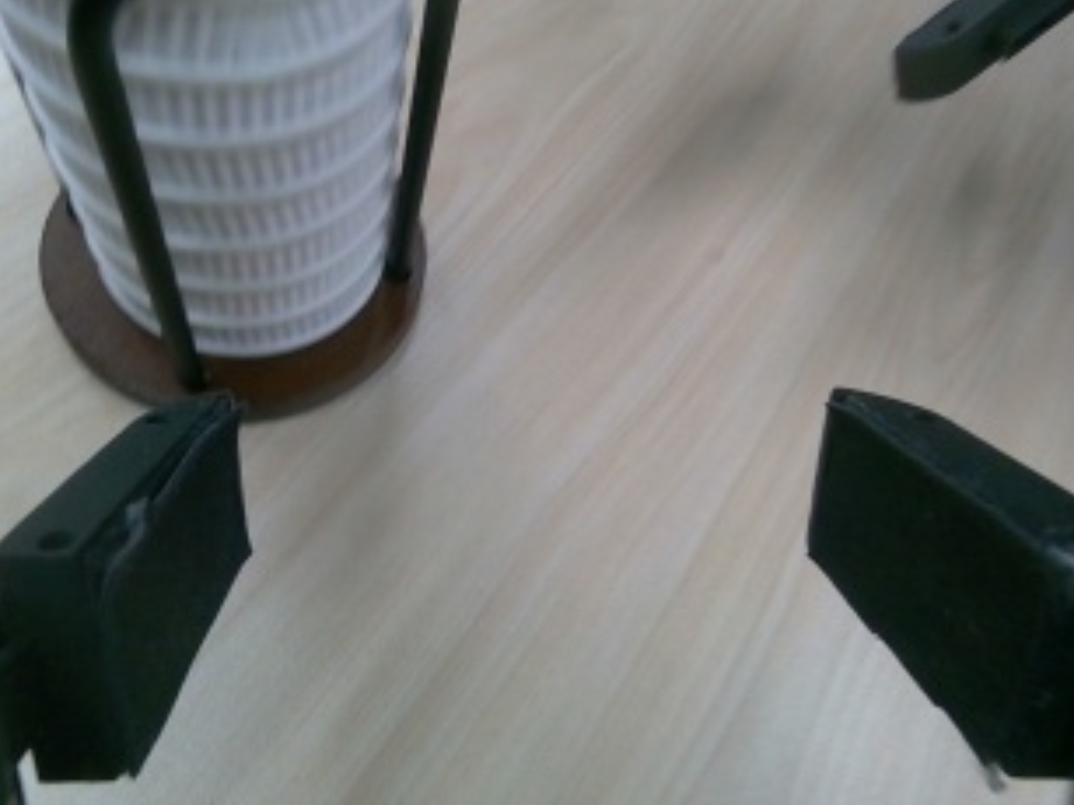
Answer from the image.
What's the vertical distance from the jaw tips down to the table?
9.1 cm
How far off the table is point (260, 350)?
1.6 cm
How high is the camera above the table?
19.1 cm
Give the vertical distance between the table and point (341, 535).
0.0 cm
